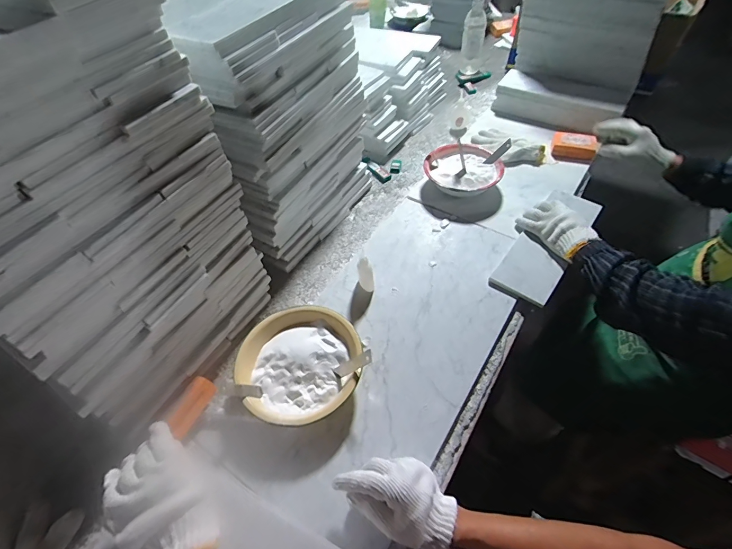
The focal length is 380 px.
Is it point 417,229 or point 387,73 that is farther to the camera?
point 387,73

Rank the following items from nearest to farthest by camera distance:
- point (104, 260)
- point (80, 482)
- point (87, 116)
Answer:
point (87, 116)
point (104, 260)
point (80, 482)

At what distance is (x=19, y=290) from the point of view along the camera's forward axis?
37.4 centimetres

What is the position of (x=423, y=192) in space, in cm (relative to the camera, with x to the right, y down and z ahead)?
(12.7, -18.0, 83.9)

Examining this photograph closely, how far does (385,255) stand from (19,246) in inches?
20.67

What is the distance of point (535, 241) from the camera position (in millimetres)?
724

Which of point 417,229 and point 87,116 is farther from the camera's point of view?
point 417,229

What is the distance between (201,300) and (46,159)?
10.25 inches

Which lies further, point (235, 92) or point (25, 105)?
point (235, 92)

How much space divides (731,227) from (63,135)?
879 mm

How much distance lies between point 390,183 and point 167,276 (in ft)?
1.793

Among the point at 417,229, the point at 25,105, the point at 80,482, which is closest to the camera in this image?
the point at 25,105

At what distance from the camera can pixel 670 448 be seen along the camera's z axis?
0.695 m

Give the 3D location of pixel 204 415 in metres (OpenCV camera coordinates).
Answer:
(-0.241, 0.210, 0.569)

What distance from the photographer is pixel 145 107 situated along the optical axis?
409 millimetres

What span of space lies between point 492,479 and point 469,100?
1.134 meters

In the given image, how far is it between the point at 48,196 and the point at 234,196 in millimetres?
224

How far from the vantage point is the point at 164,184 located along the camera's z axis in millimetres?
461

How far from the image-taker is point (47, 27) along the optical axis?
0.320 m

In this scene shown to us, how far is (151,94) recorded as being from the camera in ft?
1.343

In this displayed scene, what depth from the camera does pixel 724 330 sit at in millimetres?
461

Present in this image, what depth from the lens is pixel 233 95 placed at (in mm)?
510

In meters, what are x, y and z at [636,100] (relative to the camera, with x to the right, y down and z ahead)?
(0.752, -0.482, 1.059)
